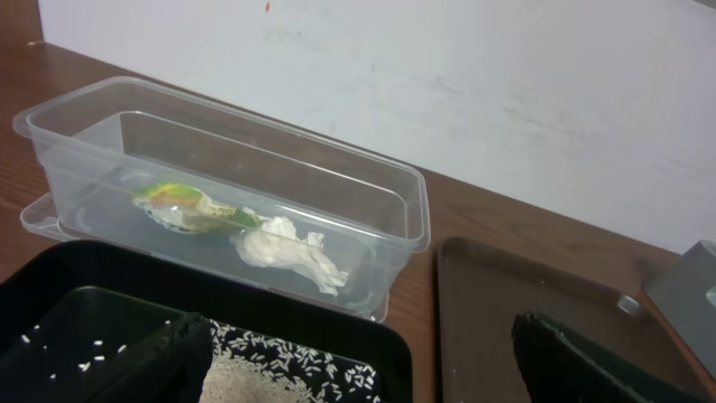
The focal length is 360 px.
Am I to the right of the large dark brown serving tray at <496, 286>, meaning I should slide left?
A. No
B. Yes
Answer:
A
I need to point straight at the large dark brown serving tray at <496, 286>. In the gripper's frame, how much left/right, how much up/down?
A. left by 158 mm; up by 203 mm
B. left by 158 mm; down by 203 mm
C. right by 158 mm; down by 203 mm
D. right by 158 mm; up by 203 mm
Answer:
C
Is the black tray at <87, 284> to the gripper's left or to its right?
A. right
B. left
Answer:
B
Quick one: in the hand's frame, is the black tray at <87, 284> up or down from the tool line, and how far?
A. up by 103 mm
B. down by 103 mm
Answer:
B
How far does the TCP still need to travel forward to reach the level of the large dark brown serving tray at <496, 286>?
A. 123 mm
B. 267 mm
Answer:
B
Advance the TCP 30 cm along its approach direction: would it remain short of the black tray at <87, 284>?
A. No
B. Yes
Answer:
A
